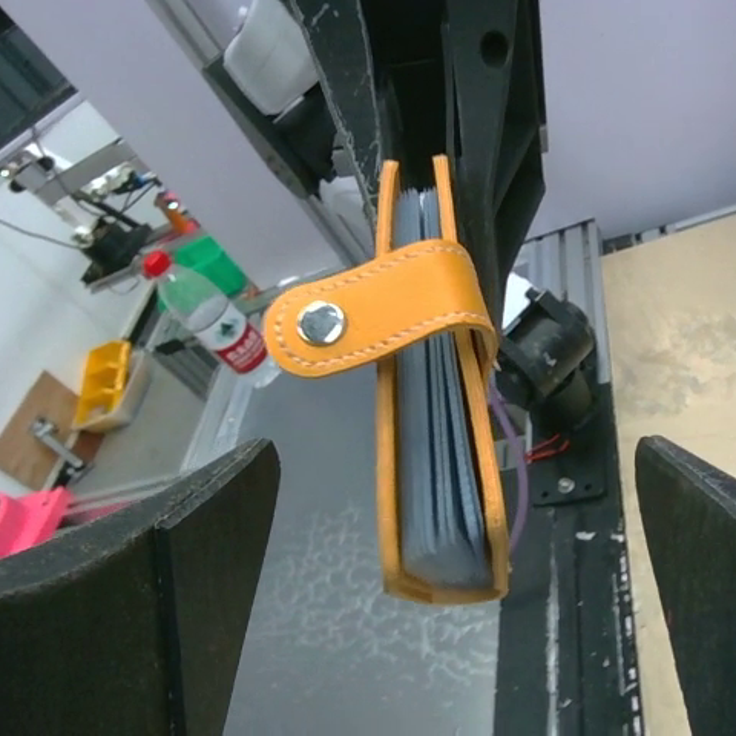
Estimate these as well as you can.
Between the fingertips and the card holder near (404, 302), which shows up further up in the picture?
the card holder near (404, 302)
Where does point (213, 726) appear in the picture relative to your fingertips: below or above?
below
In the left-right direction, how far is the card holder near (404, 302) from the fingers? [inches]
0.4 left
